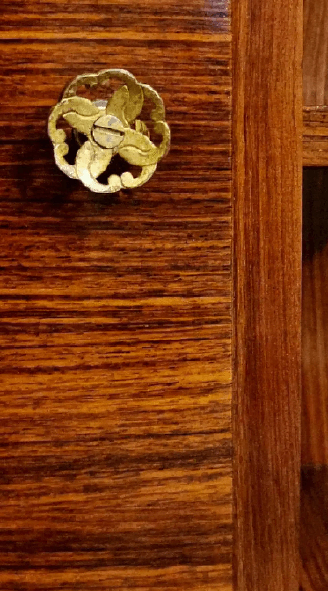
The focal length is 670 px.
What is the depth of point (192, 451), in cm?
22.1
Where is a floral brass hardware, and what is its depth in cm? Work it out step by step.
Location: (109, 132)
Opposite edges: (95, 74), (122, 188)
Size in the image = √((122 - 95)² + (188 - 74)²) = 117 px
True size ≈ 3.5 cm
Depth = focal length × true size / size in the image = 670 × 3.5 / 117 = 20.0 cm
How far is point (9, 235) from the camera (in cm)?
20.7
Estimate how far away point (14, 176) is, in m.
0.205
